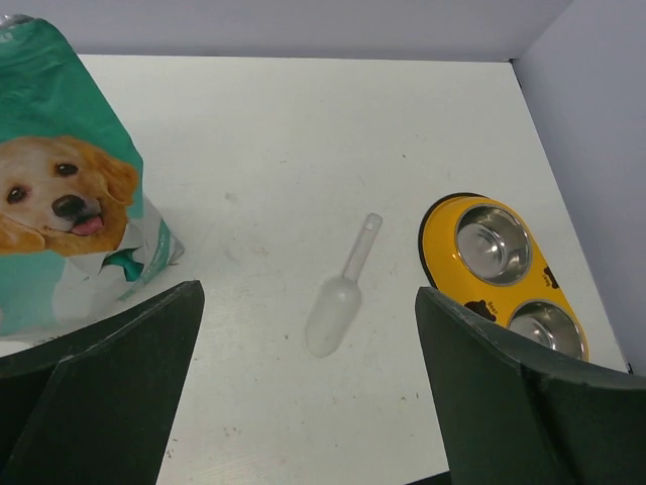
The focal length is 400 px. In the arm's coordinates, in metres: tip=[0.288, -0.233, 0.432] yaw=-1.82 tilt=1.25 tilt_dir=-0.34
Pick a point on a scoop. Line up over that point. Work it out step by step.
Scoop: pixel (335, 308)
Where the gripper would land: (238, 363)
Gap right in the picture ≈ 0.134 m
Gap up in the picture ≈ 0.082 m
Picture right, in the arm's axes = (cos(yaw), sin(yaw)) = (cos(-1.82), sin(-1.82)) = (-0.247, -0.969)
Picture up, in the arm's axes = (-sin(yaw), cos(yaw)) = (0.969, -0.247)
Move = gap right · picture right + gap up · picture up = 0.134 · (-0.247, -0.969) + 0.082 · (0.969, -0.247) = (0.046, -0.150) m
Goal = tip + move = (0.288, -0.233) + (0.046, -0.150) = (0.334, -0.383) m
Length of the move = √(0.046² + (-0.150)²) = 0.157 m
Lined up before the move (within 0.02 m)? 0.157 ≥ 0.02, so no
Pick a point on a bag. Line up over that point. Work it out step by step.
Bag: pixel (84, 239)
Where the gripper would land: (238, 363)
Gap right in the picture ≈ -0.147 m
Gap up in the picture ≈ 0.081 m
Picture right, in the arm's axes = (cos(yaw), sin(yaw)) = (cos(-1.82), sin(-1.82)) = (-0.247, -0.969)
Picture up, in the arm's axes = (-sin(yaw), cos(yaw)) = (0.969, -0.247)
Move = gap right · picture right + gap up · picture up = -0.147 · (-0.247, -0.969) + 0.081 · (0.969, -0.247) = (0.115, 0.122) m
Goal = tip + move = (0.288, -0.233) + (0.115, 0.122) = (0.403, -0.111) m
Length of the move = √(0.115² + 0.122²) = 0.168 m
Lined up before the move (within 0.02 m)? 0.168 ≥ 0.02, so no
